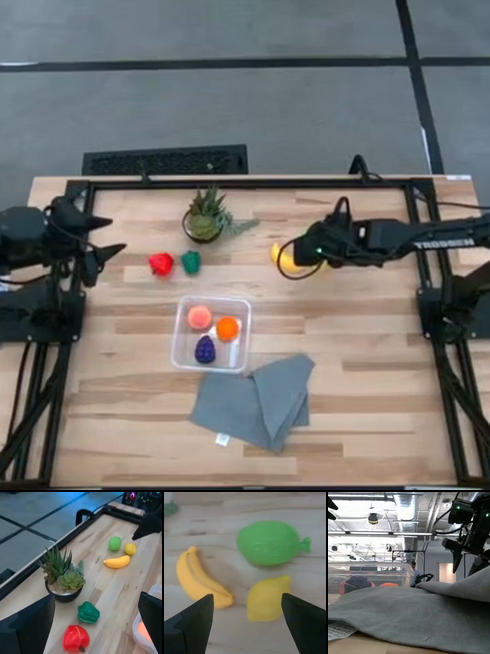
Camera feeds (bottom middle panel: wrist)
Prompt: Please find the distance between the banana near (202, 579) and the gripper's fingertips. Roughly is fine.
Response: 86 mm

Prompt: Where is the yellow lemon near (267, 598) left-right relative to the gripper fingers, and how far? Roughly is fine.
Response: right by 22 mm

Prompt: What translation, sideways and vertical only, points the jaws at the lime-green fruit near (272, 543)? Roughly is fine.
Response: right by 28 mm / up by 33 mm

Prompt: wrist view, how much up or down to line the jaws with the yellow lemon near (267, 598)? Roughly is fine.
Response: down by 20 mm

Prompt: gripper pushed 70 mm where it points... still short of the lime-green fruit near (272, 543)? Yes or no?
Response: no

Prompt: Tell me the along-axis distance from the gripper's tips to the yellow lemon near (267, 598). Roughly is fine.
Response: 33 mm

